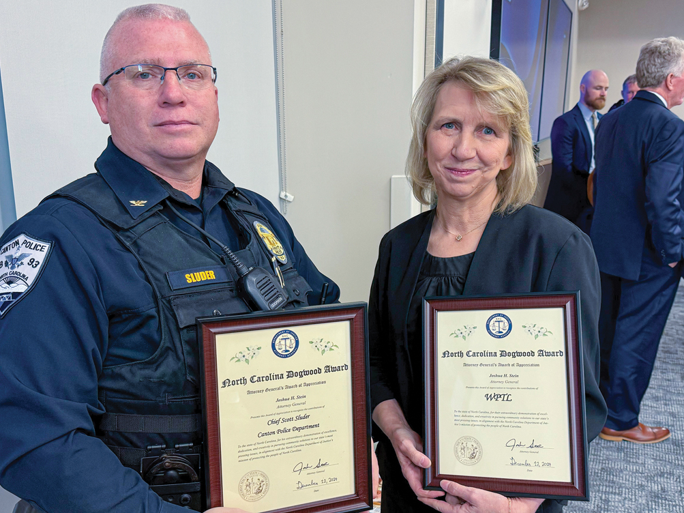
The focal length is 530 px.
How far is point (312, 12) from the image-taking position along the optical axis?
2.38 meters

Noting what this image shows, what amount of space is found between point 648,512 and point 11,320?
246cm

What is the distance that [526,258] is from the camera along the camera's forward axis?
110 cm

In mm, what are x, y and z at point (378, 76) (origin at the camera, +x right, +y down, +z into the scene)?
(157, -785, 2338)

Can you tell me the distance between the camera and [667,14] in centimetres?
726

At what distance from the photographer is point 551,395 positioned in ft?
3.17

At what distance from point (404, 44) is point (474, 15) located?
0.77m

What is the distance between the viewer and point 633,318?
2726 millimetres

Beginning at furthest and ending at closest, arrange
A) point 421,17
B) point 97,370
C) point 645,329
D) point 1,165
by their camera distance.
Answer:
point 645,329 → point 421,17 → point 1,165 → point 97,370

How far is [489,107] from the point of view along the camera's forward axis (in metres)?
1.13

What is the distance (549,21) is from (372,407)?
4.04 metres

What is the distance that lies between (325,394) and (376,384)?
0.31 meters

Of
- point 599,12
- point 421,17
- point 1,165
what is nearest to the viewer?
point 1,165

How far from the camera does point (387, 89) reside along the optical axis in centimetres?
233

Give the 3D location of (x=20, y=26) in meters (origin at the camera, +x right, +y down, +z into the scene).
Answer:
(-0.76, -0.54, 1.22)

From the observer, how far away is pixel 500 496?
972mm

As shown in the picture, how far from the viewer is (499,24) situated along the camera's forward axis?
9.35ft

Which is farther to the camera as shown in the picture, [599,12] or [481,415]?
[599,12]

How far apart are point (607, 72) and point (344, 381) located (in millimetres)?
8242

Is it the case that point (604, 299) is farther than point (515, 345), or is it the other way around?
point (604, 299)

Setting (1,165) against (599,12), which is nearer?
(1,165)

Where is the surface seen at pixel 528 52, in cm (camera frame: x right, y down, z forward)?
(124, -135, 359)

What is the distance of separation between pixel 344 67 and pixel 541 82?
7.92 ft
